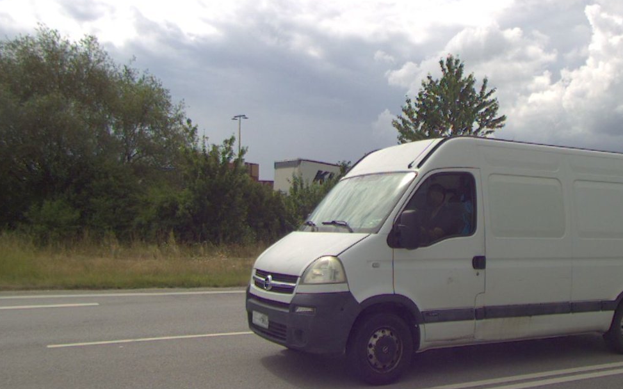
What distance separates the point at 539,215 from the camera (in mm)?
6827

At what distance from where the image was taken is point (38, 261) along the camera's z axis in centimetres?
1700

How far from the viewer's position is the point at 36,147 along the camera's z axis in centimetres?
2823

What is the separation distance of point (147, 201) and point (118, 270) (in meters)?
12.3

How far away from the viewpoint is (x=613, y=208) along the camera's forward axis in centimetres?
740

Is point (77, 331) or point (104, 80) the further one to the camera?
point (104, 80)

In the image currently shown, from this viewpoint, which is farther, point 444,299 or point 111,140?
point 111,140

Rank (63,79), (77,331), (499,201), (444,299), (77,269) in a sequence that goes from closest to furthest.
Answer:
(444,299), (499,201), (77,331), (77,269), (63,79)

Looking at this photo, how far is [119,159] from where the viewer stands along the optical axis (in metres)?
29.3

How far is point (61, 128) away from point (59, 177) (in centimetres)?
198

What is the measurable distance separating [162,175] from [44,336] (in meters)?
24.8

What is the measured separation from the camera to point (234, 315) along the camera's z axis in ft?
30.8

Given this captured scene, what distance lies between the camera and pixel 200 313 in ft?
31.6

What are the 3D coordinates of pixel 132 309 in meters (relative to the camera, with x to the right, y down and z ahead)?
(-2.74, 1.72, 9.75)

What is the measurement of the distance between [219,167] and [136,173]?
4.66 metres

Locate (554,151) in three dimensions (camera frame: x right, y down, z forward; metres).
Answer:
(2.78, -0.47, 7.13)

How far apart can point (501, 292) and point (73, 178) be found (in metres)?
24.6

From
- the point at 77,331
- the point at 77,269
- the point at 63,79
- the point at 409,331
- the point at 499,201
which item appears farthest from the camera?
the point at 63,79

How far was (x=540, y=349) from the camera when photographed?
7279 millimetres

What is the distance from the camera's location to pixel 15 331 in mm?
8015

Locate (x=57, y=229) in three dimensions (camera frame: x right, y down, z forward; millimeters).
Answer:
(-9969, 1350, 25129)

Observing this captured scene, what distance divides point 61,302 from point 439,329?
274 inches

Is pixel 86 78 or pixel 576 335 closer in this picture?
pixel 576 335
